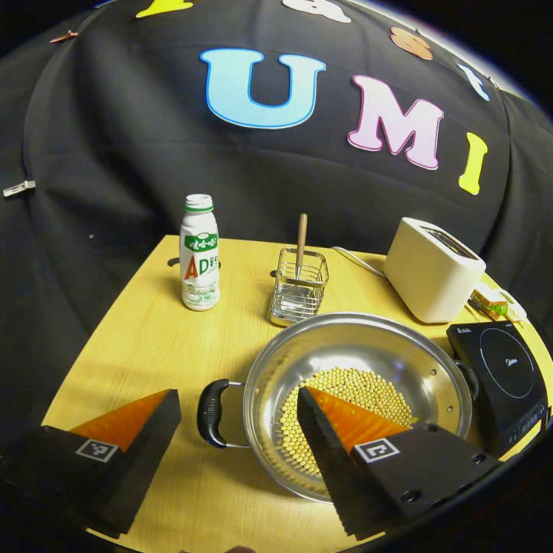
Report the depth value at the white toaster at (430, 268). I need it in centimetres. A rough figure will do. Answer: About 38 cm
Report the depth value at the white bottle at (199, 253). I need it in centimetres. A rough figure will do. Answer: About 34 cm
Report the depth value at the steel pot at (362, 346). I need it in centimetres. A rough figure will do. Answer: About 30 cm
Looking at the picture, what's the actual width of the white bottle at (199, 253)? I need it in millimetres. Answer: About 54 mm
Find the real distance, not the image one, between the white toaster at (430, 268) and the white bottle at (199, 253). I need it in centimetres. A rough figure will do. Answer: About 42 cm
